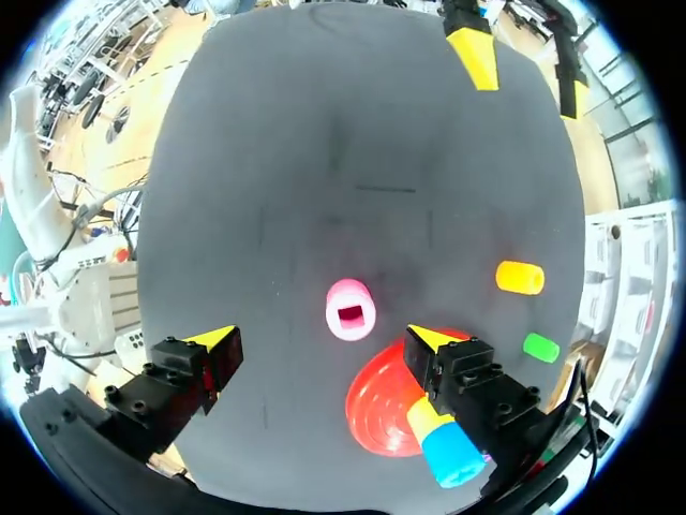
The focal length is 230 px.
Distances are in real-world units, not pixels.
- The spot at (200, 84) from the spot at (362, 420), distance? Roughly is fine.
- 454mm.
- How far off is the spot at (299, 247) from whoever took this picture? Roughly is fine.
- 205mm.
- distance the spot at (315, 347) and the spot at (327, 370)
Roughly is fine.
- 29mm.
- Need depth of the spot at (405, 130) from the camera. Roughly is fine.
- 197mm.
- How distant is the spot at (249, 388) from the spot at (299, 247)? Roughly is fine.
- 172mm.
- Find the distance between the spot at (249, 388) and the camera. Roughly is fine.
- 210mm.
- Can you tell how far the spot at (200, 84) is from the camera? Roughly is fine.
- 213mm.
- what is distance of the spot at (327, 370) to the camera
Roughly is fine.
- 204mm.
